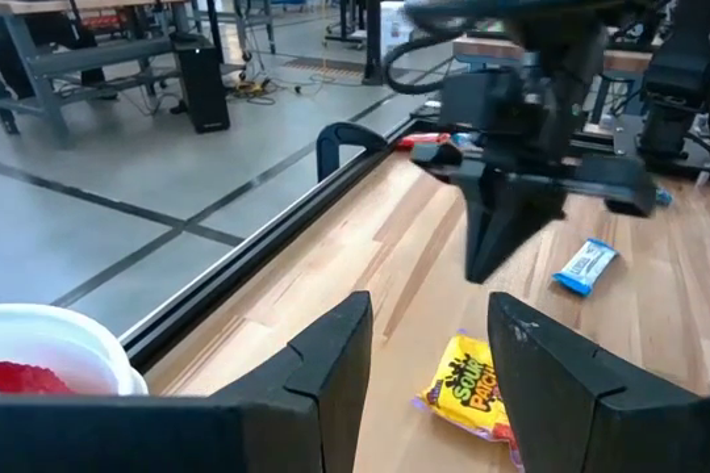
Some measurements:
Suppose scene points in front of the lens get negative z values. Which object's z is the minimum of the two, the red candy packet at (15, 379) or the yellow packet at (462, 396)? the yellow packet
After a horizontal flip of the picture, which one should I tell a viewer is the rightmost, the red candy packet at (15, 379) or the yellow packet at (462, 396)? the red candy packet
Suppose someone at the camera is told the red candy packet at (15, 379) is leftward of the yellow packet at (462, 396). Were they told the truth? yes
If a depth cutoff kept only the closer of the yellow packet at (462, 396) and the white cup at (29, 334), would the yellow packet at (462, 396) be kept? no
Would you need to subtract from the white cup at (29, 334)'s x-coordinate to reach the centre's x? no
